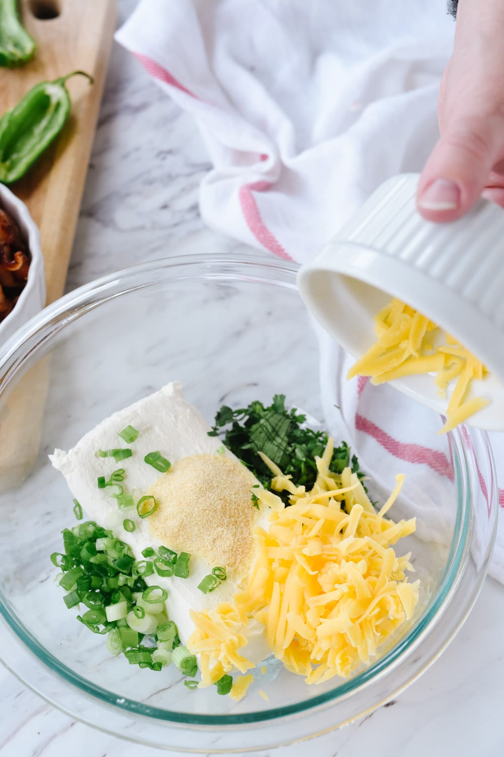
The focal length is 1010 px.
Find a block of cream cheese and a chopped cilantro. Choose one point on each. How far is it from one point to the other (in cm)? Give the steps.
Block of cream cheese: at (174, 493), depth ≈ 39.7 cm
Chopped cilantro: at (278, 443), depth ≈ 42.6 cm
Gap across the image ≈ 4.6 cm
Depth gap = 42.6 − 39.7 = 2.9 cm
Total distance = √(gap across the image² + depth gap²) = √(4.6² + 2.9²) = 5.4 cm
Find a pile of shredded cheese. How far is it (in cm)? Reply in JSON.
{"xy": [315, 582], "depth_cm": 37.1}
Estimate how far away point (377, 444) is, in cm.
44.1
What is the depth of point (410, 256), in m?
0.297
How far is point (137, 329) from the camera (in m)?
0.452
